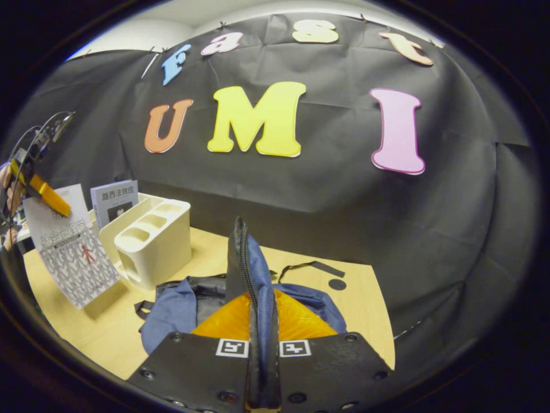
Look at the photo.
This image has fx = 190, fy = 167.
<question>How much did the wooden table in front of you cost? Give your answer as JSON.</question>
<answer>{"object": "wooden table", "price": null, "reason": "I can't tell the price from the photo"}</answer>
<question>How much distance lies between the blue fabric schoolbag at [173, 313] and the spot at pixel [248, 225], point to point in cm? Just the number.</question>
<answer>43.0</answer>
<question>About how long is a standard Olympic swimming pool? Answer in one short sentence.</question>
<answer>A standard Olympic swimming pool is 50 metres long.</answer>
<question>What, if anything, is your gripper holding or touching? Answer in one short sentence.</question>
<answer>My gripper is holding a piece of dark blue fabric with a zip along its edge.</answer>
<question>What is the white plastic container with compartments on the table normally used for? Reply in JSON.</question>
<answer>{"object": "white plastic container with compartments", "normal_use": "storing and organising small items"}</answer>
